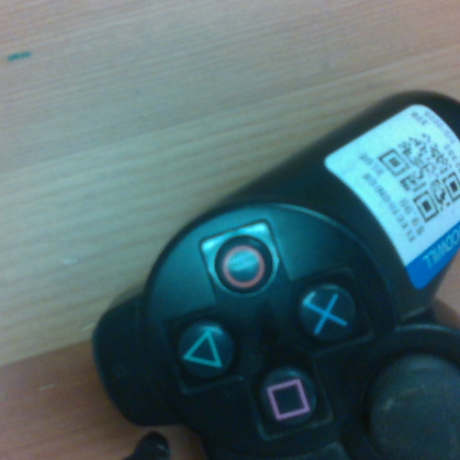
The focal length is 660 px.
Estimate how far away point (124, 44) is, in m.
0.160
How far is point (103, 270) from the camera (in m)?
0.159
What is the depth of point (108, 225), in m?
0.159
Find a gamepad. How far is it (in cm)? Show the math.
Position in the image: (277, 283)
Edges: (107, 311), (437, 286)
Apparent span = √((437 − 107)² + (311 − 286)²) = 331 px
Real span ≈ 6.3 cm
Distance = focal length × real span / apparent span = 660 × 6.3 / 331 = 12.6 cm
